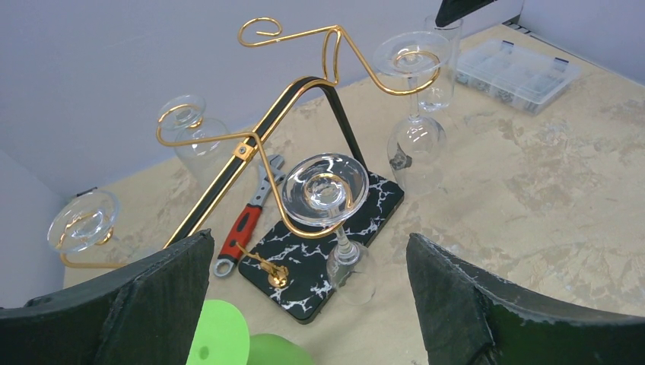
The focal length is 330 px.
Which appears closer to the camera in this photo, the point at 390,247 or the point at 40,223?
the point at 390,247

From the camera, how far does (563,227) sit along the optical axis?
470 mm

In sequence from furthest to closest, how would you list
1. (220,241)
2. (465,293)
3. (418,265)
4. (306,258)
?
(220,241) > (306,258) > (418,265) > (465,293)

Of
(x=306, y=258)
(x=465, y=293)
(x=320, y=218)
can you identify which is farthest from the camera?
(x=306, y=258)

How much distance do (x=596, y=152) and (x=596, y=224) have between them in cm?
15.4

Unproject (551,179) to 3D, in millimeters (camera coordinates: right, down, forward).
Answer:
(363, -9, 525)

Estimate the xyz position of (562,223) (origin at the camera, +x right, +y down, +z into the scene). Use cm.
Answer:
(34.5, 5.5, 47.5)

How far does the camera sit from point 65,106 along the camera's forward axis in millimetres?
562

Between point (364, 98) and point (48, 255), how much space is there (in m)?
0.67

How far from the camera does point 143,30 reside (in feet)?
1.76

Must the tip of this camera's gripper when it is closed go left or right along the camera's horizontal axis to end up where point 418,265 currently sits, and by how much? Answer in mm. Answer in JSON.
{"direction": "right", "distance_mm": 44}

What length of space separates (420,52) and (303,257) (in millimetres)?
316

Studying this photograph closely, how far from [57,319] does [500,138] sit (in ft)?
2.18

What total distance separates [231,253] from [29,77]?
0.43m

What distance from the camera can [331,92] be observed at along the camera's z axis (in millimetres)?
371

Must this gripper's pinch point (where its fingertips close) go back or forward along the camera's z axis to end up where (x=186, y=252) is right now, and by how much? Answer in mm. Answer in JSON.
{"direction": "back", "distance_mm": 31}

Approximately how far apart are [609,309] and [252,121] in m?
0.68

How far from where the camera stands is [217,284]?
49.1 centimetres

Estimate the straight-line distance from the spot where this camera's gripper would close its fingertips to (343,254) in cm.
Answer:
19.0

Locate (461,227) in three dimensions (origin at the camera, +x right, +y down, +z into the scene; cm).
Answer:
(20.3, 6.4, 49.5)

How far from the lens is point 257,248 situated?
0.50 meters

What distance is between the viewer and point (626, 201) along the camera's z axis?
483mm

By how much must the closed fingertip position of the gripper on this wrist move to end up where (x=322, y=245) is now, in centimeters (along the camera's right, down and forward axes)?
(0.0, 6.6, 33.8)

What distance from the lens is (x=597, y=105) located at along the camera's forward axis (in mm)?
616

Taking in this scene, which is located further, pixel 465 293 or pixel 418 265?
pixel 418 265

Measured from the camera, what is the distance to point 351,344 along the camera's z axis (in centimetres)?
41.3

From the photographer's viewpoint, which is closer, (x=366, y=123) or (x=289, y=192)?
(x=289, y=192)
